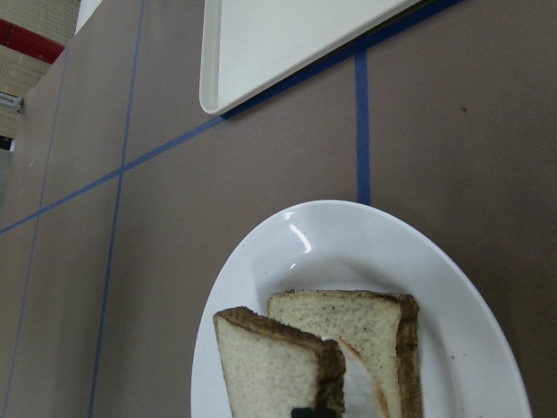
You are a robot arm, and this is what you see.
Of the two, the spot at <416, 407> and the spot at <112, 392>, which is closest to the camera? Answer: the spot at <416, 407>
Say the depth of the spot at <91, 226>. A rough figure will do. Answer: 62 cm
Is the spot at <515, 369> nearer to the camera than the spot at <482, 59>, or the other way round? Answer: the spot at <515, 369>
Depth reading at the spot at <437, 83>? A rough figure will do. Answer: 25 cm
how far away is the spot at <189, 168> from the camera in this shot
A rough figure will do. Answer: 44 cm
